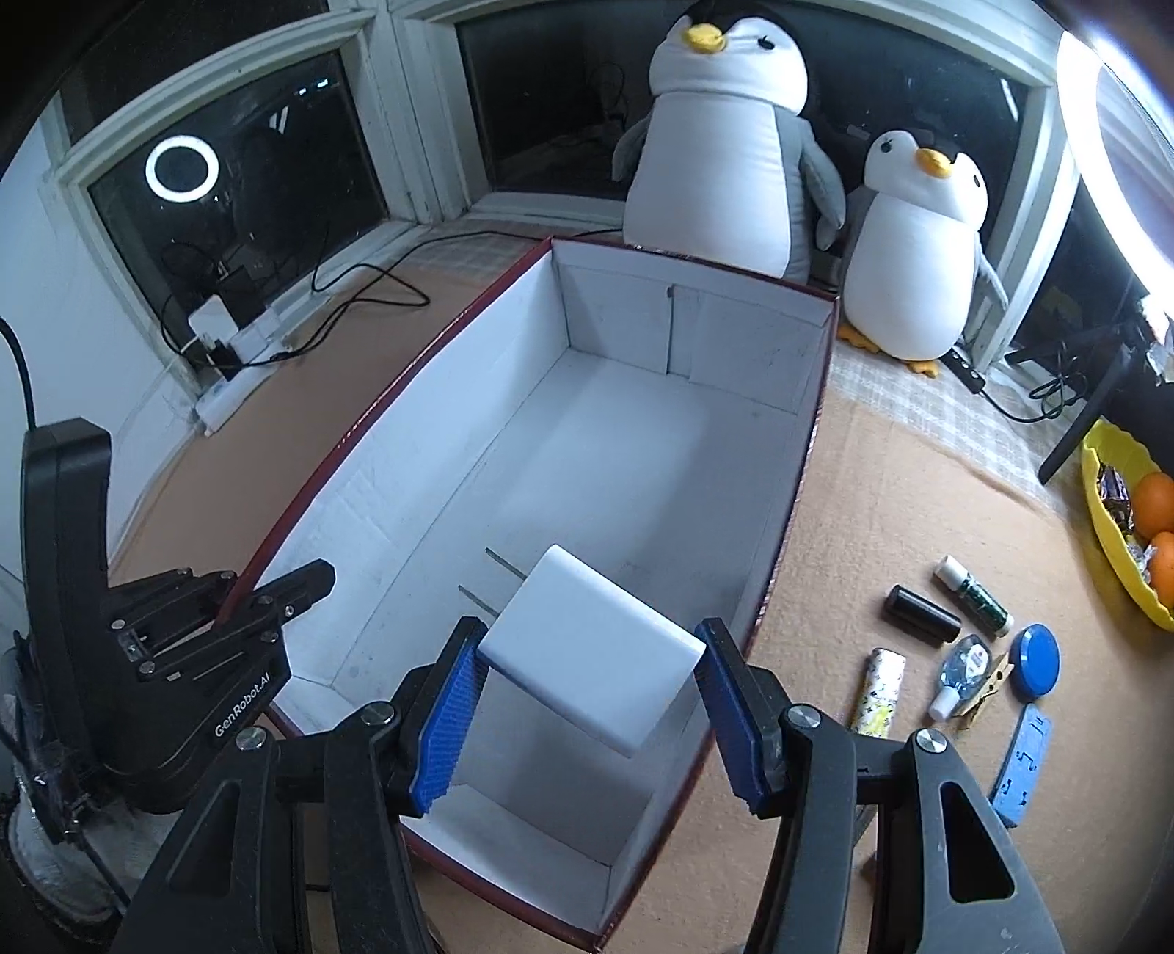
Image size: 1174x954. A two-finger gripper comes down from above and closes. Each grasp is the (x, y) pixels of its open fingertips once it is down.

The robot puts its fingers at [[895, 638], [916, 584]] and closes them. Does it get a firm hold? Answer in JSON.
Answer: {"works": true}

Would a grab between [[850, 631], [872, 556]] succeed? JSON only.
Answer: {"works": false, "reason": "misses"}

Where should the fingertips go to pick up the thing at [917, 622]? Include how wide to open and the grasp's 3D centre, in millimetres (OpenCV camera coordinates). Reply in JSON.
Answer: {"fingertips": [[912, 645], [926, 592]], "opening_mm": 37, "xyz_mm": [195, 64, 209]}

